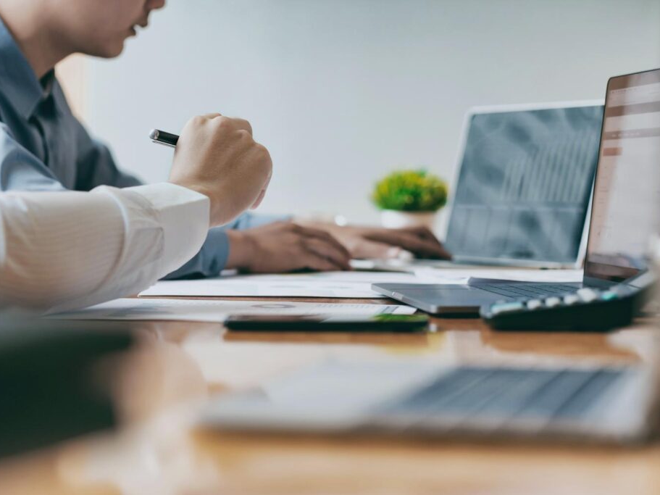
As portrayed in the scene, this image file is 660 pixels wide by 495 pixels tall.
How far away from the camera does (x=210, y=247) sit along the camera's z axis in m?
0.89

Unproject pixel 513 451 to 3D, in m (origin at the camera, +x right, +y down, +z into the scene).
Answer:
(0.05, 0.06, 0.21)

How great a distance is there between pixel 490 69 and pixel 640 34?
0.53 meters

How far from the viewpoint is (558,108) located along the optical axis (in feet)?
3.80

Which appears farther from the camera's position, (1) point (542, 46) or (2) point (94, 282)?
(1) point (542, 46)

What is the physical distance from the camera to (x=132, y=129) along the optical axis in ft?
9.34

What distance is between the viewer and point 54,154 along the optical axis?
1065mm

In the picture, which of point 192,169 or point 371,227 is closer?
point 192,169

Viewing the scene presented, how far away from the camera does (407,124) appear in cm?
270

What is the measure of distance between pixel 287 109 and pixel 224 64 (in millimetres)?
312

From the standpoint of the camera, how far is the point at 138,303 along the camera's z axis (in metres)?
0.61

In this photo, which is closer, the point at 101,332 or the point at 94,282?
the point at 101,332

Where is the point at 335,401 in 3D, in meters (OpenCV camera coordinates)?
(0.00, 0.05, 0.24)

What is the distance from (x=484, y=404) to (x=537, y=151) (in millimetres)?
1012

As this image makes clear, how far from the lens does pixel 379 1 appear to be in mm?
2694

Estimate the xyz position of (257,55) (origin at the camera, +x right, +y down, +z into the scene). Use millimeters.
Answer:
(-287, -759, 2753)

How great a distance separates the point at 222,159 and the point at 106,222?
6.7 inches

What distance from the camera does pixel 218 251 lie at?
35.3 inches

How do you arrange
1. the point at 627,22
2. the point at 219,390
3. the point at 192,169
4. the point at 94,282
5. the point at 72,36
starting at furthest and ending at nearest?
the point at 627,22 > the point at 72,36 > the point at 192,169 > the point at 94,282 > the point at 219,390

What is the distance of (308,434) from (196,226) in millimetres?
369

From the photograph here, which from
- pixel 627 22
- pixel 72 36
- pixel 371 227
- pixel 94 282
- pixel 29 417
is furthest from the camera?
pixel 627 22

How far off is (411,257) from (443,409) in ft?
3.36

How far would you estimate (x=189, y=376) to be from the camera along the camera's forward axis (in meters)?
0.31
